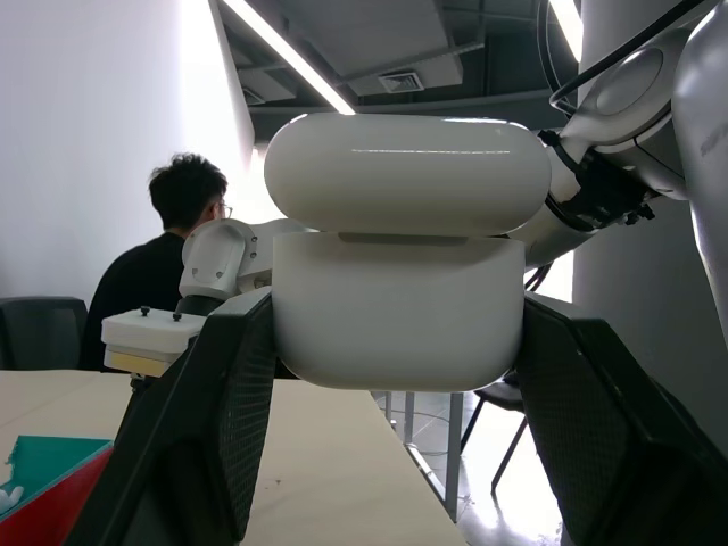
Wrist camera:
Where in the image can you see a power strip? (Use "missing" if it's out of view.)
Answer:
missing
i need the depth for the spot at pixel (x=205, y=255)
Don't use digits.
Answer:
Thirty-one centimetres.
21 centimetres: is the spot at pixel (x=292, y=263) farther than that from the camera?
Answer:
No.
